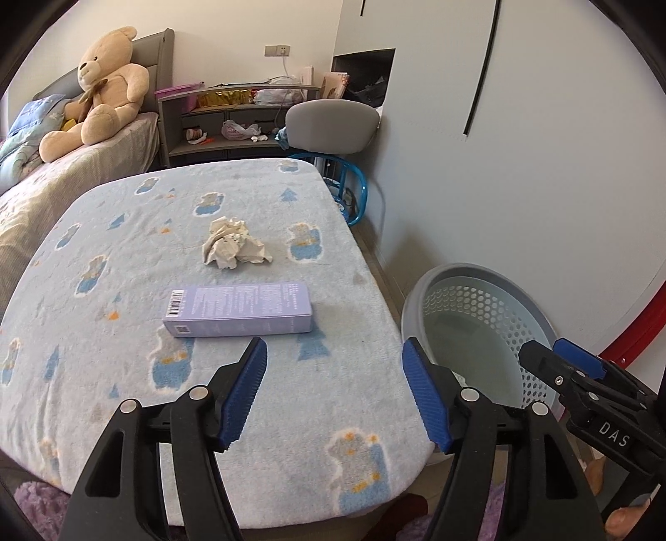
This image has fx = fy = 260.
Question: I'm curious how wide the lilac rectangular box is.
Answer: 5.0 centimetres

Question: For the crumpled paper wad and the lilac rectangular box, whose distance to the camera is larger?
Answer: The crumpled paper wad

